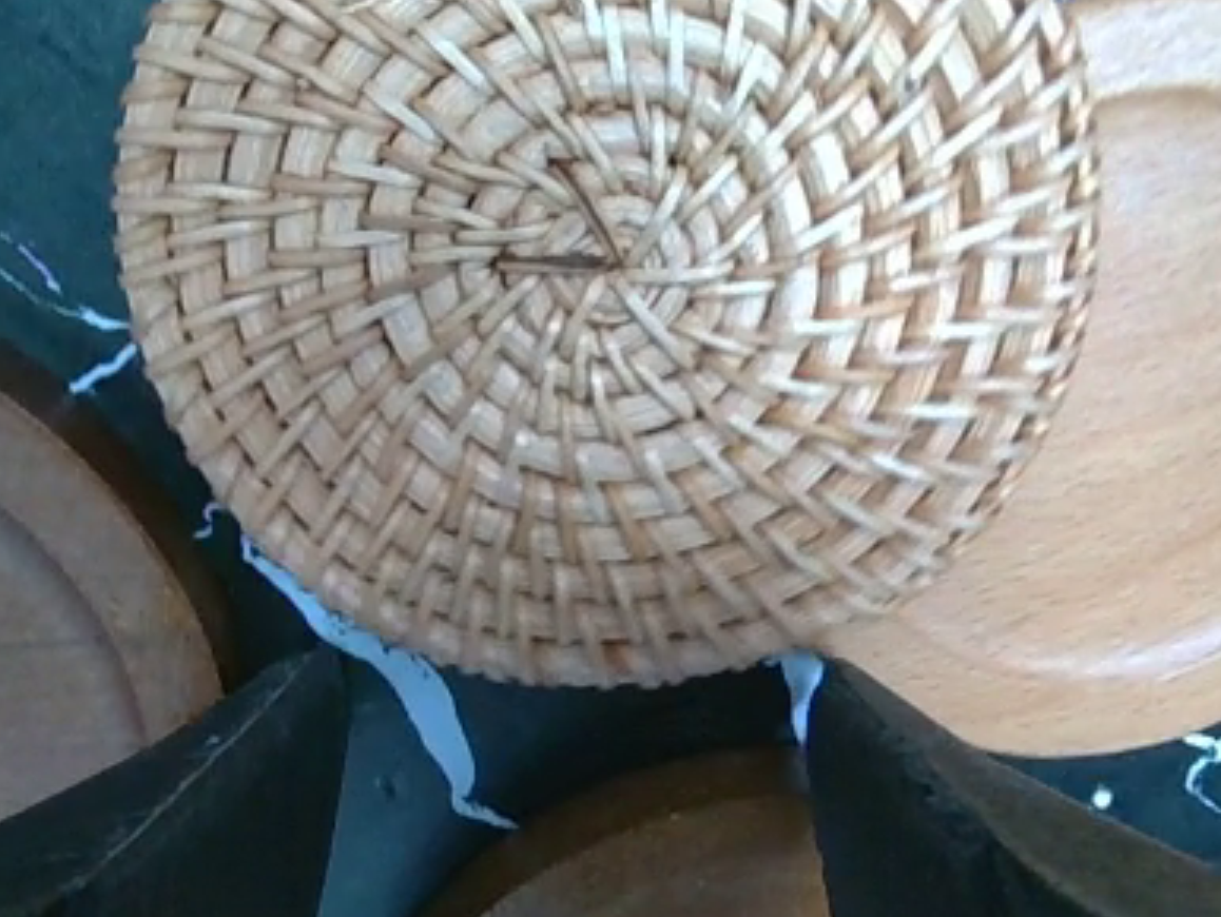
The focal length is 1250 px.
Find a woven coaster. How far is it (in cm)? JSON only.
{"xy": [612, 175], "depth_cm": 11.4}
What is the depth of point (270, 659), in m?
0.149
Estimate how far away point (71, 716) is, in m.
0.139
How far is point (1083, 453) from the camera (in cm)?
14.1
